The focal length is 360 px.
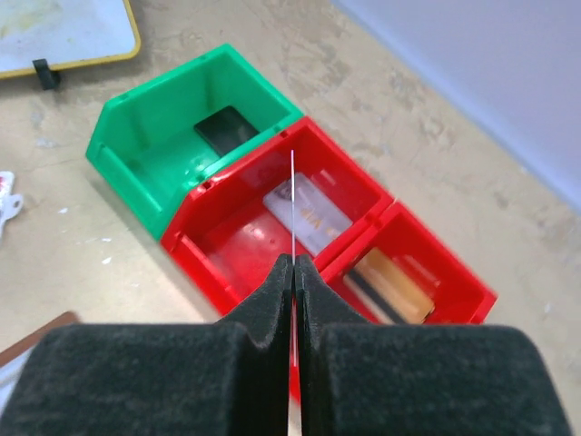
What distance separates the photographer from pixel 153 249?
13.82 inches

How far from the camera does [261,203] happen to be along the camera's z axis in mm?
385

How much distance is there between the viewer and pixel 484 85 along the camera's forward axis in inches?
19.03

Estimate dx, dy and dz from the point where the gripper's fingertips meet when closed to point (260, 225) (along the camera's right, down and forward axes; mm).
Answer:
(-37, -13, 226)

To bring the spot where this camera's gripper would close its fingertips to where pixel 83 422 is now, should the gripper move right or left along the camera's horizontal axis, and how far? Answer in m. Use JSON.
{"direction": "left", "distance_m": 0.016}

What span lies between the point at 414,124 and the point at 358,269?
9.00 inches

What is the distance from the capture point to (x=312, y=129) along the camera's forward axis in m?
0.34

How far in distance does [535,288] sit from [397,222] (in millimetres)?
205

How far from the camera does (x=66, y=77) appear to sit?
41.9cm

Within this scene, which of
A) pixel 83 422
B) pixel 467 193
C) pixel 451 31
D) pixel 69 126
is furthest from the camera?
pixel 451 31

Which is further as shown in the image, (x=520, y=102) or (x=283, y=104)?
(x=520, y=102)

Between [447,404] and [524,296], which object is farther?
[524,296]

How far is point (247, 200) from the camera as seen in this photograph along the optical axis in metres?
0.37

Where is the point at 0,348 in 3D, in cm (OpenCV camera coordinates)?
(-24.9, 10.5, 29.6)

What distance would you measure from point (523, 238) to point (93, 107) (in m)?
0.53

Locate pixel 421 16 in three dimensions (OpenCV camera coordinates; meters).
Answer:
(0.176, -0.290, 0.496)

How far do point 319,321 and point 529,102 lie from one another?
0.51m

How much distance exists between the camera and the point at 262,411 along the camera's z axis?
5.7 cm

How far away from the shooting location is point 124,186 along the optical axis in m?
0.33

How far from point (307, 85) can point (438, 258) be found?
0.947 ft

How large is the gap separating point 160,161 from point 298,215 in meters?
0.16

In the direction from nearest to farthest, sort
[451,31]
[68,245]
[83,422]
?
1. [83,422]
2. [68,245]
3. [451,31]

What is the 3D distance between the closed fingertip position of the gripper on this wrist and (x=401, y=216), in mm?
196

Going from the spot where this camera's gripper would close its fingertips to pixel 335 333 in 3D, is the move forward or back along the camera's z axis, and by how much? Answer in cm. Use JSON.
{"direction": "back", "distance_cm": 11.6}

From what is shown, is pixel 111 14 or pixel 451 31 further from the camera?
pixel 451 31

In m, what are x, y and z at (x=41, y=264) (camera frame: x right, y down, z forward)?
(-0.238, 0.039, 0.328)

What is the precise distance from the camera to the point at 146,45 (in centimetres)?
45.9
